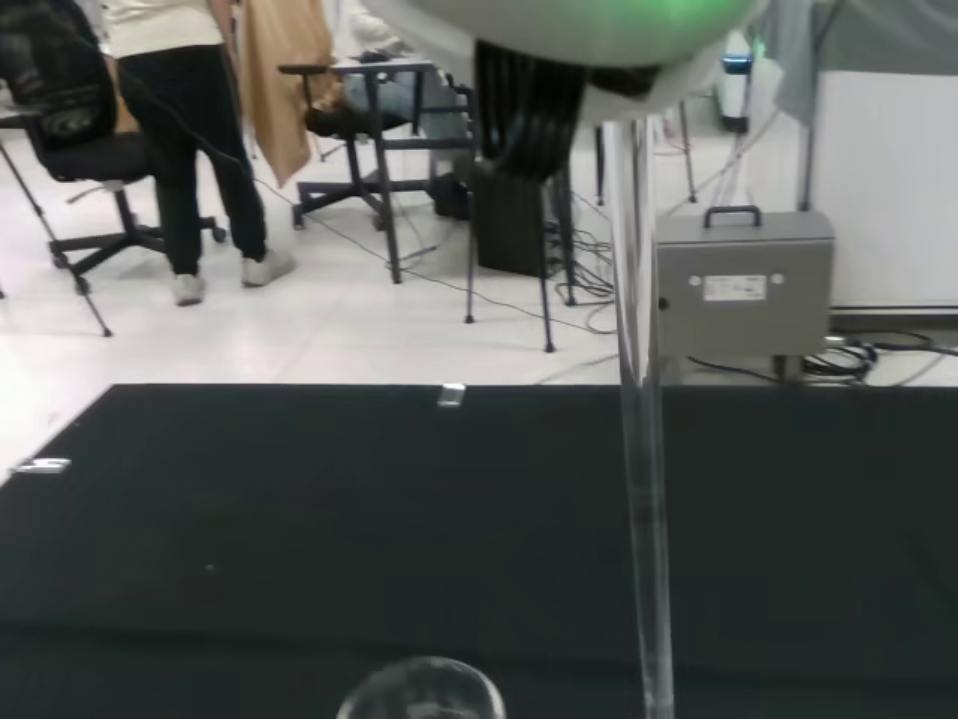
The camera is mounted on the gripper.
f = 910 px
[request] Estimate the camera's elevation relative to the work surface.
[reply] The camera is at 0.380 m.
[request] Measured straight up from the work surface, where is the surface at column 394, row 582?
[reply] Its height is 0.000 m.
